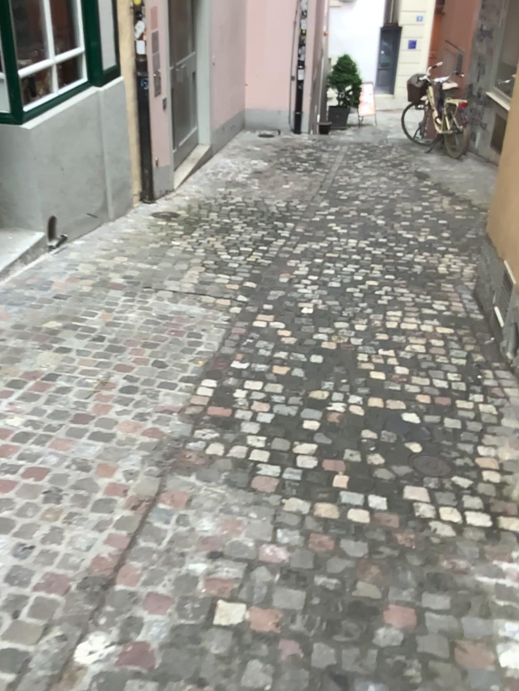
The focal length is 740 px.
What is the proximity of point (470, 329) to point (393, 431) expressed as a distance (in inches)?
53.7

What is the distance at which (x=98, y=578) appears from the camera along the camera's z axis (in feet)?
7.46

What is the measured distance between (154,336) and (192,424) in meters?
0.96

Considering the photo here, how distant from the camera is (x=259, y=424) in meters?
3.24

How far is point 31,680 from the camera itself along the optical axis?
74.9 inches

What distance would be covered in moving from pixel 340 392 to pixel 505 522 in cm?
109

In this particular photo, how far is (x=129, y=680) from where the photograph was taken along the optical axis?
1924 mm

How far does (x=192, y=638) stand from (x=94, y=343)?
6.85 feet

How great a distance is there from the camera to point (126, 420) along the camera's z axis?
3167 millimetres

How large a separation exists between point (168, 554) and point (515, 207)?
262 centimetres

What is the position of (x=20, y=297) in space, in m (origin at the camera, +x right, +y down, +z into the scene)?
(-1.41, -0.28, 4.36)

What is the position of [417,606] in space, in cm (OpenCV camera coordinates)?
(48, 80, 225)

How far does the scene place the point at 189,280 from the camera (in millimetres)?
4910

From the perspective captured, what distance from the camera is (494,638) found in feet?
7.05

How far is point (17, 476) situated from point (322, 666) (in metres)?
1.34

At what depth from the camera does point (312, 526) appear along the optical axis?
260 cm

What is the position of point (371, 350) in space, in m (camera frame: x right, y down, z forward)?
(0.61, 0.03, 4.05)

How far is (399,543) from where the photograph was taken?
2.54 m
